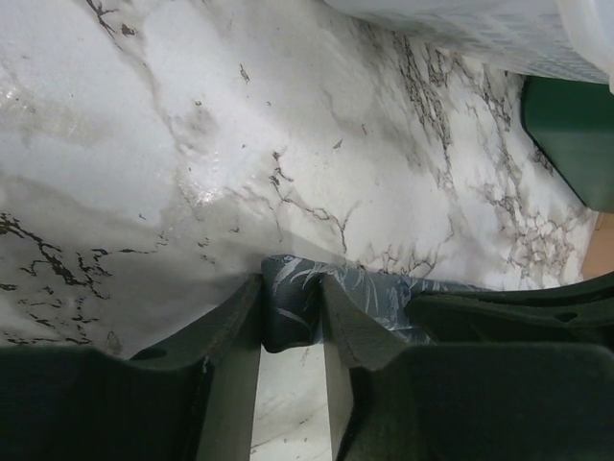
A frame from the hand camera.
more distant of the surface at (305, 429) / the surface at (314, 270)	the surface at (305, 429)
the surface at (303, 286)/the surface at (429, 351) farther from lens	the surface at (303, 286)
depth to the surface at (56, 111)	4.1 inches
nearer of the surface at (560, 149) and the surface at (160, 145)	the surface at (160, 145)
